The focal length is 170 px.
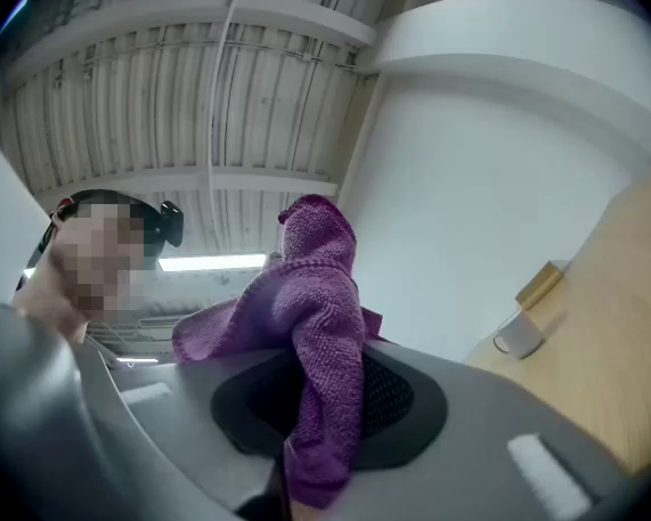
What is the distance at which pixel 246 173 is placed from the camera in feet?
4.874

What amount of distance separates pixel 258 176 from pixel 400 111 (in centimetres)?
139.0

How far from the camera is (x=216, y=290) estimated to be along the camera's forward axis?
8.544 ft

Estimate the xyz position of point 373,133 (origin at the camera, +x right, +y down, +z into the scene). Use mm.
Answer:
(447, -1217, 1393)

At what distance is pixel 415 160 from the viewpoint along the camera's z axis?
1.056 m

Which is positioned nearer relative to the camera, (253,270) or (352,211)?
(352,211)

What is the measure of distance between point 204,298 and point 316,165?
289.7 cm

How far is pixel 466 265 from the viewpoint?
828mm

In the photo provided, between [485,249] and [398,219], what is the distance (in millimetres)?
685

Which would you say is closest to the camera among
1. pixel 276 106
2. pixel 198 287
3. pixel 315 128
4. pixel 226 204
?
pixel 276 106

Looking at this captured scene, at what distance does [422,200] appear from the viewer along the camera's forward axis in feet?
3.491

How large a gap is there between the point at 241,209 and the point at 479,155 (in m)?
2.271

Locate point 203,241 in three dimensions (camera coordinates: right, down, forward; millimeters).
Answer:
(-1621, -248, 2044)

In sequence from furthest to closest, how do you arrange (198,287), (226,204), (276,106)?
1. (198,287)
2. (226,204)
3. (276,106)

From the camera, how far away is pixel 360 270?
1.799m

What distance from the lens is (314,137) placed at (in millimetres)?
1623

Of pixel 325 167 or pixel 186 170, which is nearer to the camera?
pixel 186 170

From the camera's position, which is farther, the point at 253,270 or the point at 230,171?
the point at 253,270

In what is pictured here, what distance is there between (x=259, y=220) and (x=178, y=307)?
245.7cm

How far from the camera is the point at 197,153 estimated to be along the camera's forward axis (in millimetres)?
1335

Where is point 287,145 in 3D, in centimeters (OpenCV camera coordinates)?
(-41.0, -121.0, 160.6)

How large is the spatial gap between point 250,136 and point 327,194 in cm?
102.1

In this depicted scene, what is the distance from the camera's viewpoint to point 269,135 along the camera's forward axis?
1474mm
